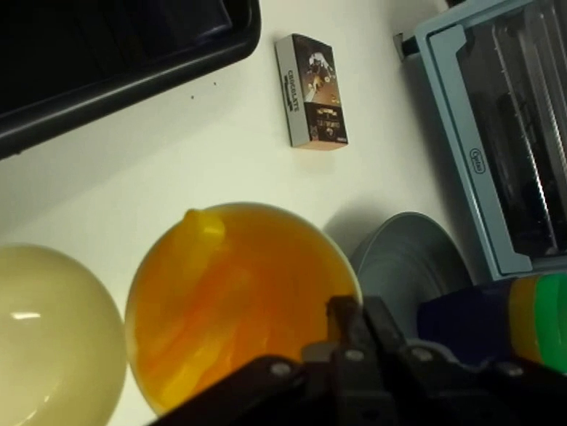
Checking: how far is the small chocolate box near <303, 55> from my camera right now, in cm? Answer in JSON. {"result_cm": 37.3}
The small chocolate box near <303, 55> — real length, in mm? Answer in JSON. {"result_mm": 81}
